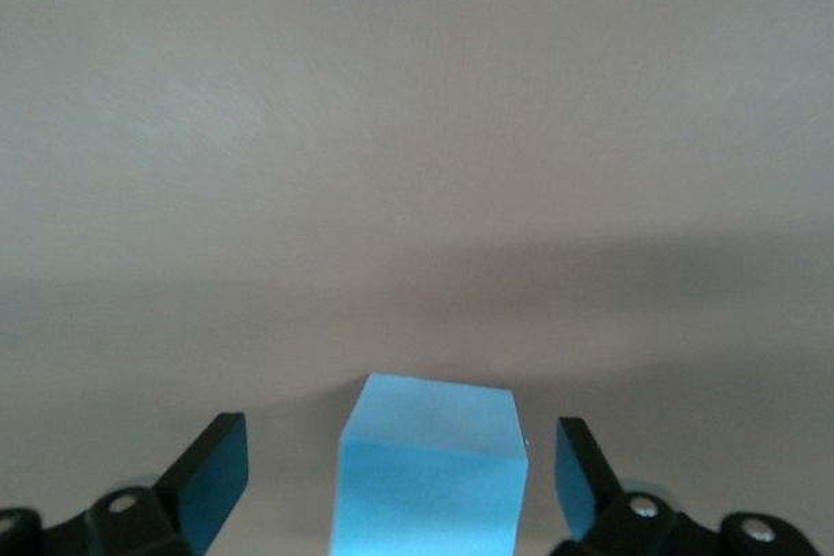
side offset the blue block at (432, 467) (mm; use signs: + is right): +8
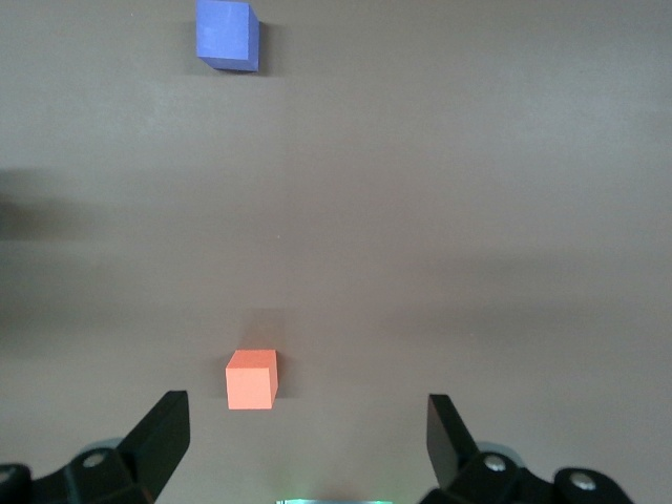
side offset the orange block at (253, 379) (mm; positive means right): -102
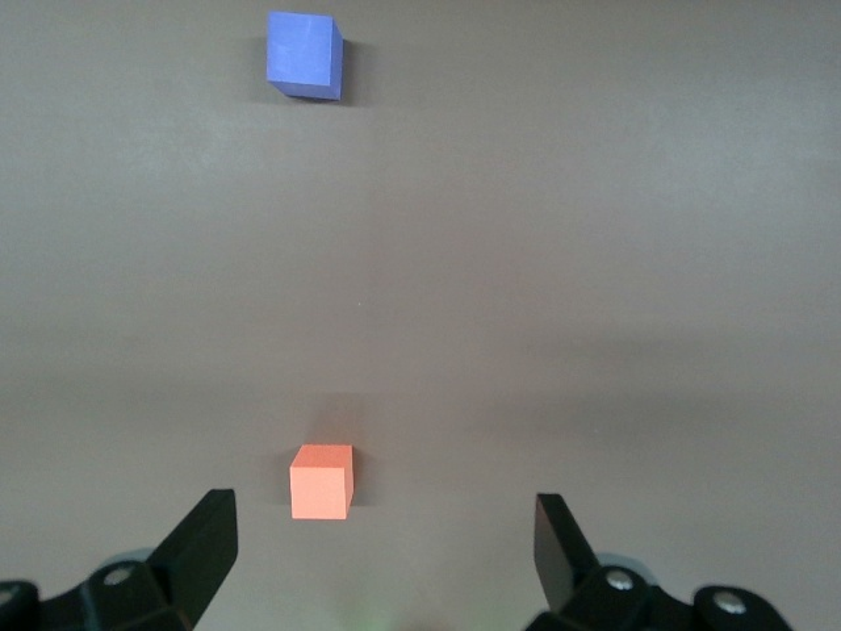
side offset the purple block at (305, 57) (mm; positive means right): -95
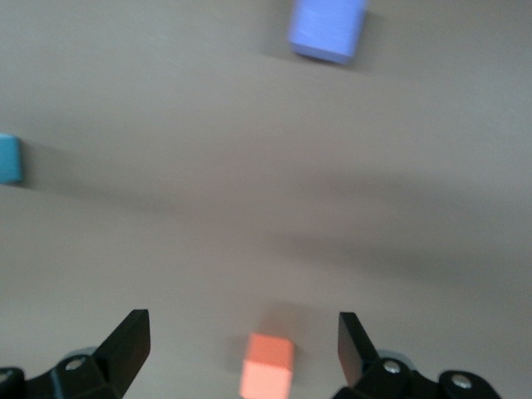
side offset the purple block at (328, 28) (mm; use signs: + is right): +70
